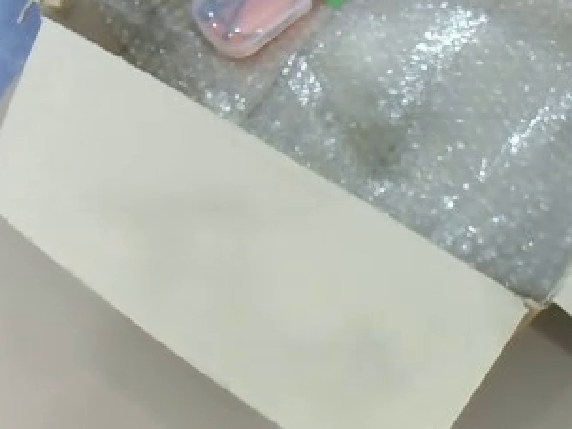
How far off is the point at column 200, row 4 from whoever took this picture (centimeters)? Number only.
47.6

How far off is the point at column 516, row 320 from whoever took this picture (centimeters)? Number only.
31.0

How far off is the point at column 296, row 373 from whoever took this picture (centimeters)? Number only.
35.4

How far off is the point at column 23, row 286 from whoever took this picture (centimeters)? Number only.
47.8

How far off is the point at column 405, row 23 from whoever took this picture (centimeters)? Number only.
47.5

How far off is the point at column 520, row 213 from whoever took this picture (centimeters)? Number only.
41.7

